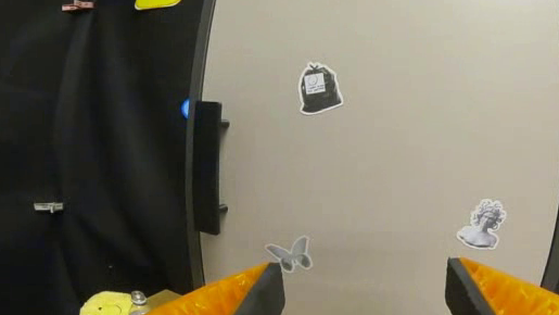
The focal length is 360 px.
From the lens, the dark handle at pixel 208,167 is about 35.5 cm away.
Along the camera's viewing axis, the door at pixel 385,146 is 29.2 cm out.
Of the spot at pixel 155,231 and the spot at pixel 513,163, the one in front from the camera's view is the spot at pixel 513,163.
For the spot at pixel 73,171 versus the spot at pixel 414,294, the deeper object is the spot at pixel 73,171.
Out of the spot at pixel 205,90 and the spot at pixel 148,84, closest to the camera is the spot at pixel 205,90.
